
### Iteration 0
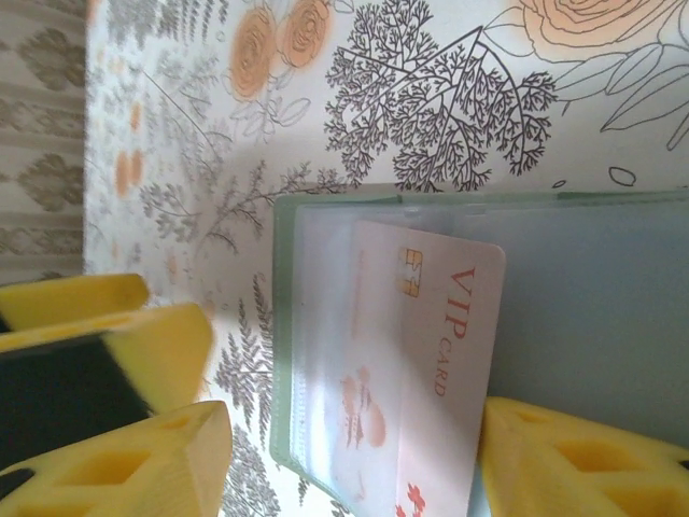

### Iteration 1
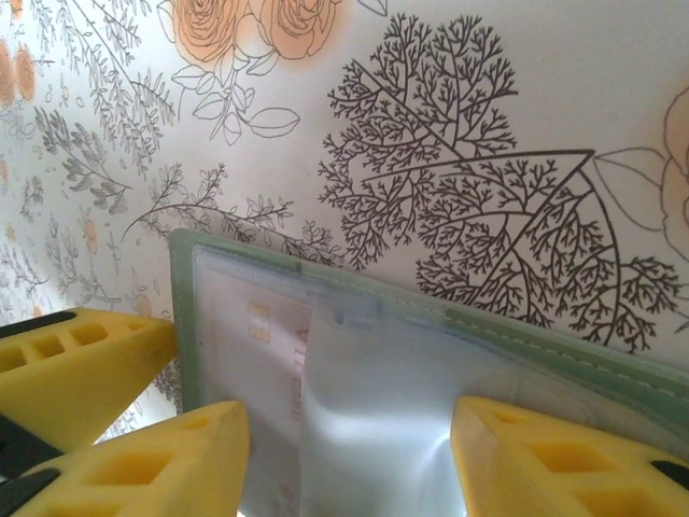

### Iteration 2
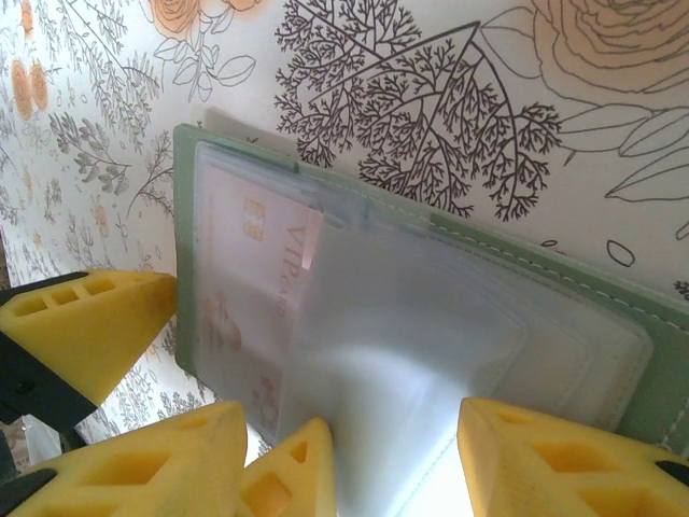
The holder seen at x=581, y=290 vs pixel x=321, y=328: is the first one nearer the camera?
Yes
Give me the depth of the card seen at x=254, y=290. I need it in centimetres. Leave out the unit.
13.9
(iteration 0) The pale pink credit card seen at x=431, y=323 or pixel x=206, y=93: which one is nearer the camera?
pale pink credit card seen at x=431, y=323
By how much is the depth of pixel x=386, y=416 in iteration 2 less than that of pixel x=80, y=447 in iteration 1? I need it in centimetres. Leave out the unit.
4.3
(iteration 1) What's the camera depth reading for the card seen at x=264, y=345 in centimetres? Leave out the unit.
12.6
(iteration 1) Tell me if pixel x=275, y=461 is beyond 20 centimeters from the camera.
No
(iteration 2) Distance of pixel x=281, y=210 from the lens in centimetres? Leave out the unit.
12.3
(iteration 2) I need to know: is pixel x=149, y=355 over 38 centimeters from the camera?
No
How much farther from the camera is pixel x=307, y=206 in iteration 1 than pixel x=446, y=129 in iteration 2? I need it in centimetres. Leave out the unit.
2.5
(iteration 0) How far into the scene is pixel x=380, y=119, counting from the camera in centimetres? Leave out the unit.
13.2
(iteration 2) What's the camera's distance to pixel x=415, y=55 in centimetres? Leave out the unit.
9.4
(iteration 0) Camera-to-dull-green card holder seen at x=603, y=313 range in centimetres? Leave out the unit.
8.3
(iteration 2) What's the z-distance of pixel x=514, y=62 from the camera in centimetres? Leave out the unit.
8.1
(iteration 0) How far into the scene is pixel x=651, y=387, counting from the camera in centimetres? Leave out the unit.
7.8
